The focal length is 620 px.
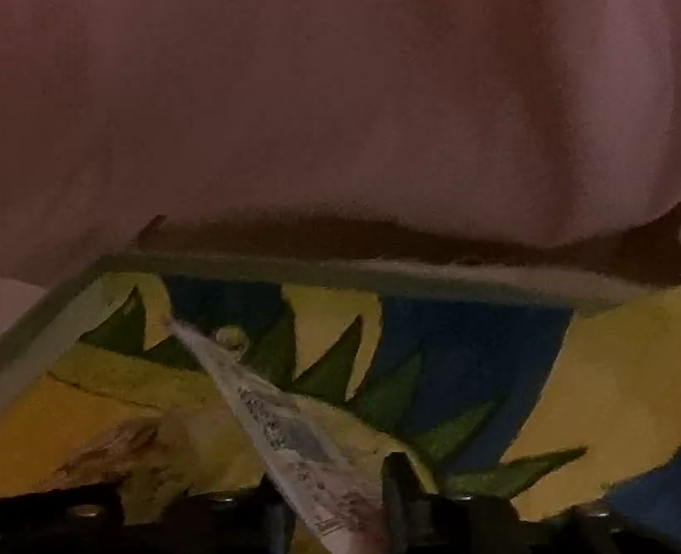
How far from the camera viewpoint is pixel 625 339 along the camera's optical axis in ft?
0.888

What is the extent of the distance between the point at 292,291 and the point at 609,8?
0.235m

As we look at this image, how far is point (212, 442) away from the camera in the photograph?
25.7 centimetres

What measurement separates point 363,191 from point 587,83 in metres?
0.157

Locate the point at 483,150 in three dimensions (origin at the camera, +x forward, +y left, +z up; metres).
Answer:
(0.376, -0.089, 0.080)

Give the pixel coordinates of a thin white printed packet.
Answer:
[283, 439]

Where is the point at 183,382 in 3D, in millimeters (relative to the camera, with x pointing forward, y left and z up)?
(304, 80, -53)

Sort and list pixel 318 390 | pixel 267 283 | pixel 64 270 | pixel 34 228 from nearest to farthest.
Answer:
pixel 318 390
pixel 267 283
pixel 64 270
pixel 34 228

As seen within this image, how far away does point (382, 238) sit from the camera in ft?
1.313

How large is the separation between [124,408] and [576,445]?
21.4 cm

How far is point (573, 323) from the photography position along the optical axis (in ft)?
0.948

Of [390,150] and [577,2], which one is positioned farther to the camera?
[390,150]

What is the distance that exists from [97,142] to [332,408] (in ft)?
1.056

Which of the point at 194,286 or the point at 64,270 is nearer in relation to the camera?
the point at 194,286

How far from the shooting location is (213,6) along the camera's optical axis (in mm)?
416

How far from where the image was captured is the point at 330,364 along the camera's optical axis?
307mm

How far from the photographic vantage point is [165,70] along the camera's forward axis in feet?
1.447

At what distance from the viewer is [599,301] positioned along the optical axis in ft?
0.942
